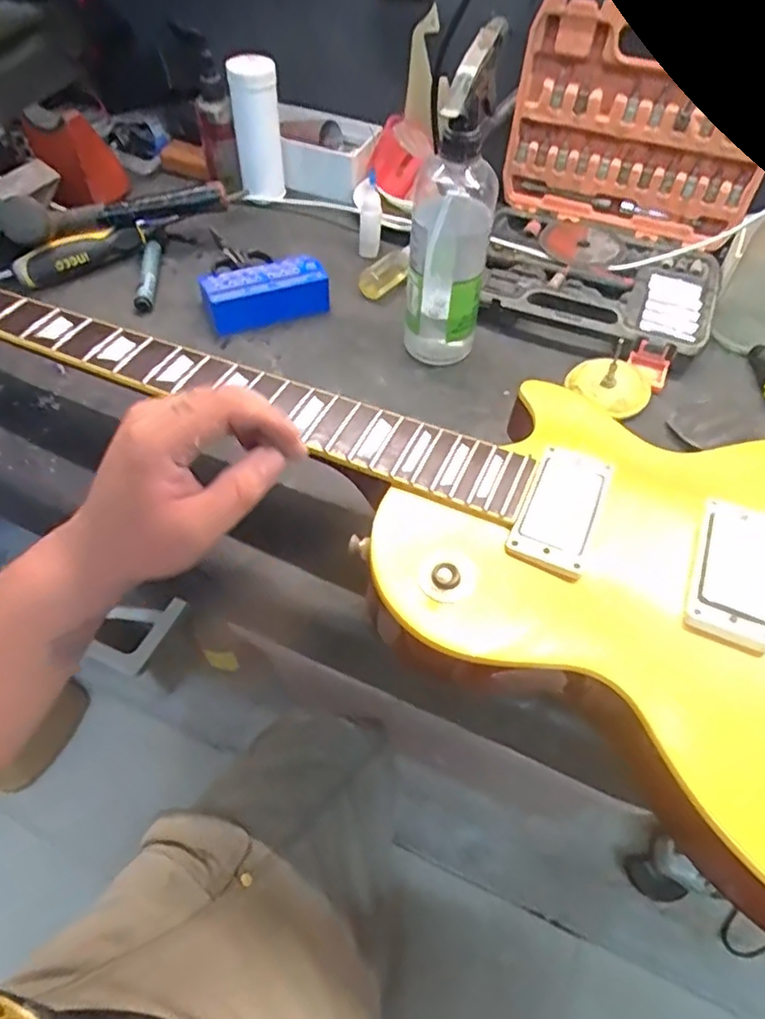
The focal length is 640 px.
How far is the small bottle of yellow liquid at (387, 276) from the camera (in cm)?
65.9
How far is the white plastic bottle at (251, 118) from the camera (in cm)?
72.4
